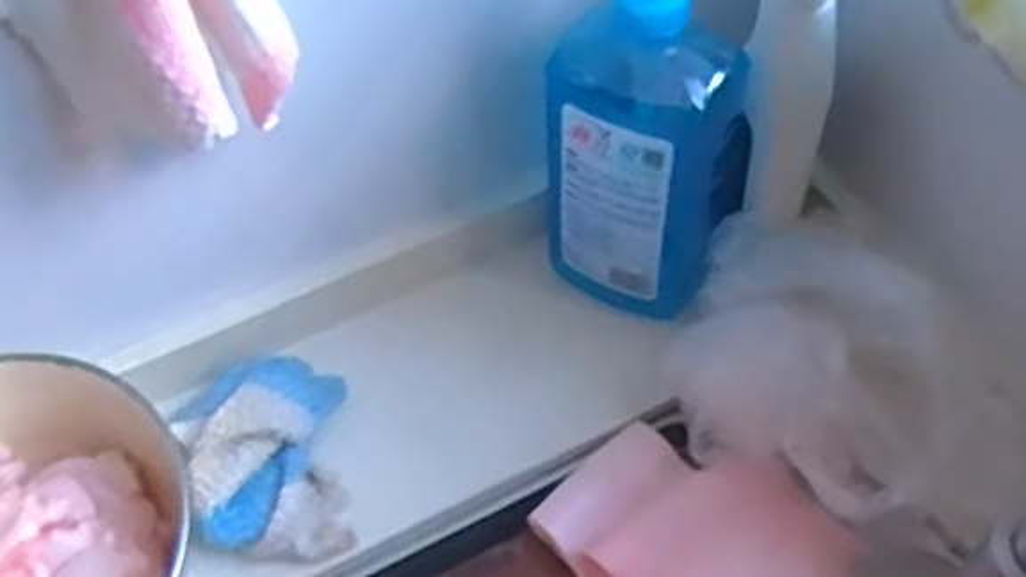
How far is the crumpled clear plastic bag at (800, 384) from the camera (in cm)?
55.7
